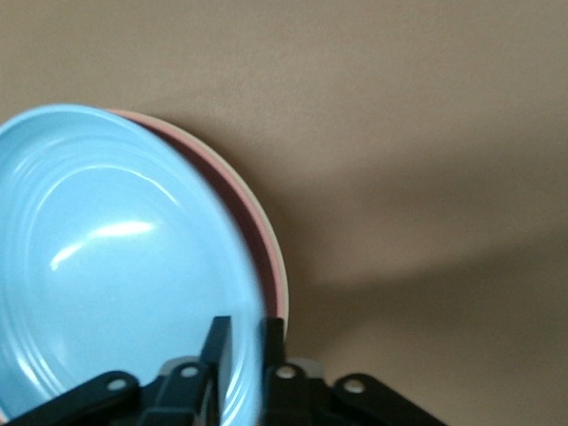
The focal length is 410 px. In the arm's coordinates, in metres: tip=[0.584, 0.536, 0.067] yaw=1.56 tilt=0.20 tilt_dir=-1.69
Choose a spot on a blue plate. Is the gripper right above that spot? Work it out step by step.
Blue plate: at (98, 255)
Where the gripper would land: (255, 331)
Error right in the image ≈ -0.076 m
Error up in the image ≈ 0.029 m
Image right, in the arm's axes = (cos(yaw), sin(yaw)) = (cos(1.56), sin(1.56)) = (0.011, 1.000)
Image up, in the arm's axes = (-sin(yaw), cos(yaw)) = (-1.000, 0.011)
Move = error right · image right + error up · image up = -0.076 · (0.011, 1.000) + 0.029 · (-1.000, 0.011) = (-0.030, -0.076) m
Goal = tip + move = (0.584, 0.536) + (-0.030, -0.076) = (0.554, 0.460) m
Distance to move = √((-0.030)² + (-0.076)²) = 0.082 m
Lined up (within 0.02 m)? 0.082 ≥ 0.02, so no
